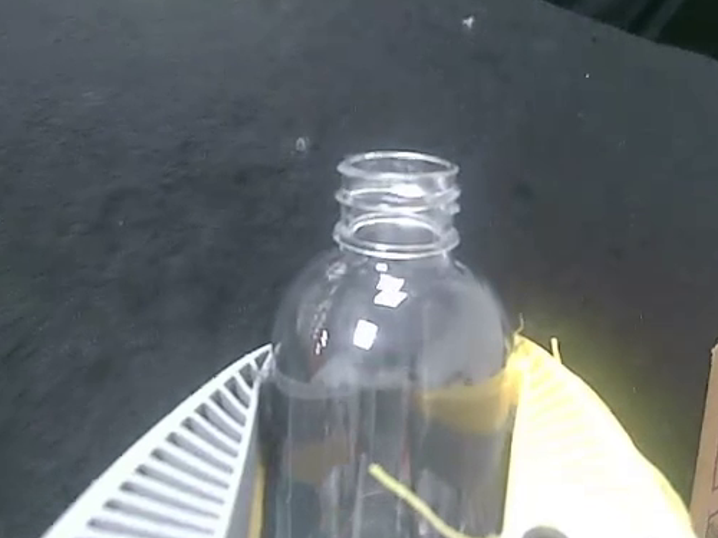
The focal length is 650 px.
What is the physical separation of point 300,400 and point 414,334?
0.021 m

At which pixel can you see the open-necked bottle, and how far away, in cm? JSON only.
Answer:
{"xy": [395, 280], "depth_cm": 10.5}

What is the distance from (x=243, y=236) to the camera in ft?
0.865

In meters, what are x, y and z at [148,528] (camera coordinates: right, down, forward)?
(-0.026, 0.032, 0.083)

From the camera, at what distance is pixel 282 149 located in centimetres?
29.5

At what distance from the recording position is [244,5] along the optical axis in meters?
0.360

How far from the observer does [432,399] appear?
100 millimetres

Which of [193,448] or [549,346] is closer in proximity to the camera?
[193,448]

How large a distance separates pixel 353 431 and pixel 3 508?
140 mm

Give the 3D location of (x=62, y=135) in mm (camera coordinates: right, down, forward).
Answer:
(-127, -58, 283)

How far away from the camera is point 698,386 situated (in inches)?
9.49

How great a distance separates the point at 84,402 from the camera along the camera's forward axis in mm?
212

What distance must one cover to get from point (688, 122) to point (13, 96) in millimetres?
337

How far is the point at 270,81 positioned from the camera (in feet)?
1.057

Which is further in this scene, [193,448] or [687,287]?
[687,287]

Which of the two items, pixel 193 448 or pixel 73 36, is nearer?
pixel 193 448

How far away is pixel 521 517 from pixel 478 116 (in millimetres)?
273

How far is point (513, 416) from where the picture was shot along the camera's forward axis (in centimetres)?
10.8
